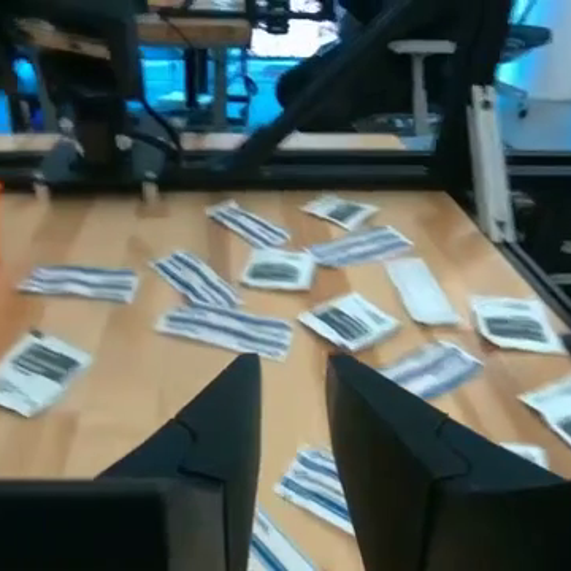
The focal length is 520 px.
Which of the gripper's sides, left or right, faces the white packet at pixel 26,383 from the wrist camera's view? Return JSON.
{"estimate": "left"}
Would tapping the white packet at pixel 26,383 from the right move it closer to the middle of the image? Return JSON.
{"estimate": "no"}
